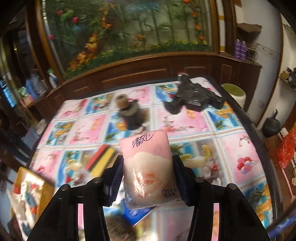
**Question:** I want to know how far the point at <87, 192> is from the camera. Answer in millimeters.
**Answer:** 55

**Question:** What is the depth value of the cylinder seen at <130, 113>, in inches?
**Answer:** 10.8

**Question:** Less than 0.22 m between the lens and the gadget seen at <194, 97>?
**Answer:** nope

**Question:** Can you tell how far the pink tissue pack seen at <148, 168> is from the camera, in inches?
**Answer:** 3.9

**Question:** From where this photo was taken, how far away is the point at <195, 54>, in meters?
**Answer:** 0.921

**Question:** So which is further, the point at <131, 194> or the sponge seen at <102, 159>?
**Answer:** sponge seen at <102, 159>

